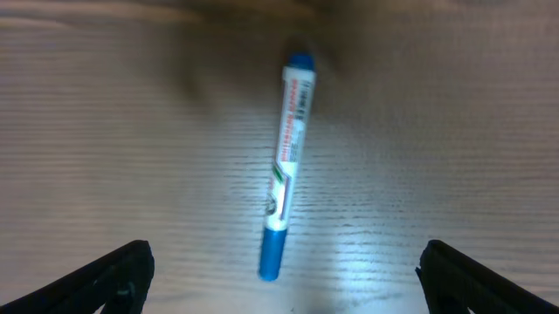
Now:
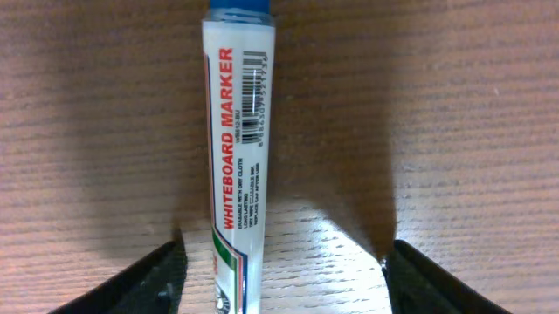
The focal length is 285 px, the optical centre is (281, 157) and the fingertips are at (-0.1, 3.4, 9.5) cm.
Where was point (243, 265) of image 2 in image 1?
[287, 183]
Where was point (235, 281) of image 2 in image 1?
[281, 192]
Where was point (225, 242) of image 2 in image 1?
[279, 169]
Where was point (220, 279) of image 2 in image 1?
[274, 191]
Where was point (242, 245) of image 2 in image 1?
[288, 171]
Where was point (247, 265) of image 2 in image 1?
[289, 183]
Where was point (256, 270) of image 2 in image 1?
[292, 189]
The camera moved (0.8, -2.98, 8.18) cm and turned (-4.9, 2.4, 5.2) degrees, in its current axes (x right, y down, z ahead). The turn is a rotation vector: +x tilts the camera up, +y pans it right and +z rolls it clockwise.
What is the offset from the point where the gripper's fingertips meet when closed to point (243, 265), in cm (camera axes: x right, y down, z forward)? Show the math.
Match in image 1: (287, 183)
Lens distortion: small
Without the rotation = (287, 183) rotated by (4.9, -2.4, -5.2) degrees = (276, 158)
Parallax in y = 158 − 265 = -107 px
Pixels from centre = 158 − 157 = 1 px
Depth = (focal length × move down − pixels from centre × move ahead) / parallax = (285 × (-2.98) − 1 × 8.18) / (-107) = (-849.3 − 8.18) / (-107) = -857.48 / (-107) = 8.0 cm
Right of the camera = (x − centre x) × depth / focal length = (243 − 281) × 8.0 / 285 = -1.1 cm
Down from the camera = (y − centre y) × depth / focal length = (265 − 157) × 8.0 / 285 = 3.0 cm
Offset = (right, down, depth) − fingertips = (-1.1, 3.0, 8.0) − (-0.1, 3.4, 9.5) = (-1.0, -0.4, -1.5) cm
If I closed now, would that point be between the fingertips? yes
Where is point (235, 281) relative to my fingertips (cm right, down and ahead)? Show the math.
Match in image 1: (281, 192)
Lens distortion: small
Without the rotation = (281, 192) rotated by (4.9, -2.4, -5.2) degrees = (271, 168)
Parallax in y = 168 − 281 = -113 px
Pixels from centre = 168 − 157 = 11 px
Depth = (focal length × move down − pixels from centre × move ahead) / parallax = (285 × (-2.98) − 11 × 8.18) / (-113) = (-849.3 − 89.98) / (-113) = -939.28 / (-113) = 8.3 cm
Right of the camera = (x − centre x) × depth / focal length = (235 − 281) × 8.3 / 285 = -1.3 cm
Down from the camera = (y − centre y) × depth / focal length = (281 − 157) × 8.3 / 285 = 3.6 cm
Offset = (right, down, depth) − fingertips = (-1.3, 3.6, 8.3) − (-0.1, 3.4, 9.5) = (-1.2, 0.2, -1.2) cm
If I closed now, would that point be between the fingertips? yes
